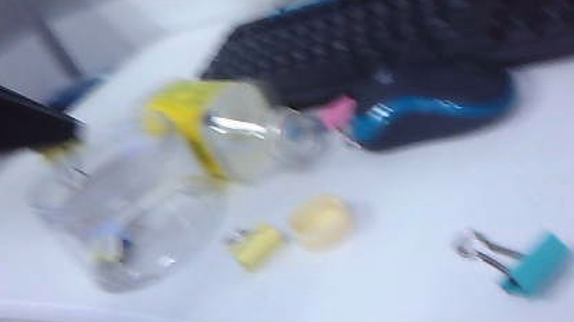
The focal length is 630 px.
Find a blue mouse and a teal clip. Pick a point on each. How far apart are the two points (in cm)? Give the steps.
Blue mouse: pixel (434, 100), depth ≈ 34.5 cm
Teal clip: pixel (539, 267), depth ≈ 24.0 cm
Offset across the image ≈ 6.9 cm
Depth offset = 34.5 - 24.0 = 10.5 cm
Straight-line distance = √(offset across the image² + depth offset²) = √(6.9² + 10.5²) = 12.6 cm
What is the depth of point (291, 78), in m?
0.48
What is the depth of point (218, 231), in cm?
39.1
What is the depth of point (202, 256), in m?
0.38
